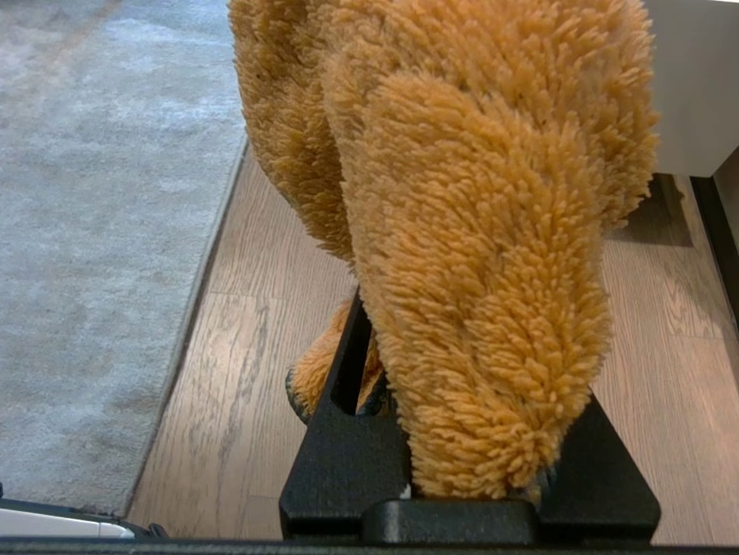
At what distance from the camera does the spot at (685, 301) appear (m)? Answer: Its depth is about 0.830 m.
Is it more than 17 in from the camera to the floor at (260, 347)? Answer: yes
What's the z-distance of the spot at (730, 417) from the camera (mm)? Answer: 730 mm, roughly.
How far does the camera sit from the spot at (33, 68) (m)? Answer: 1.062 m, roughly.
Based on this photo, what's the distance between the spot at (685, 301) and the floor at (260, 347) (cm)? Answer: ~72.8 cm
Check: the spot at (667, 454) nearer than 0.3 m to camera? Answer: no
